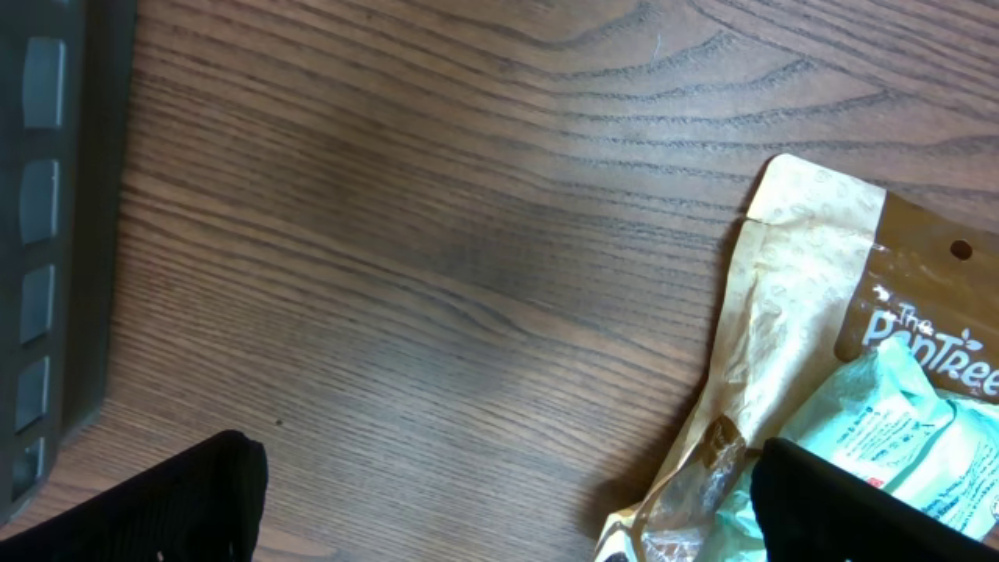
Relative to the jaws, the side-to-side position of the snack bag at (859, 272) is 135 mm to the right.
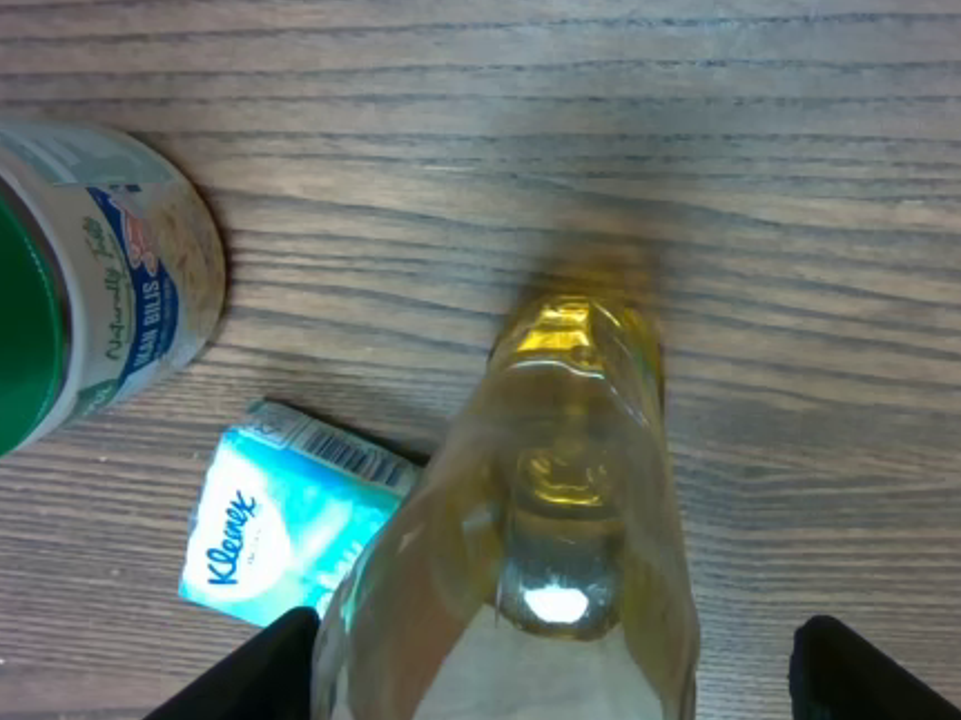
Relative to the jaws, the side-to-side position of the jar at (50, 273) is 95 mm to the left.
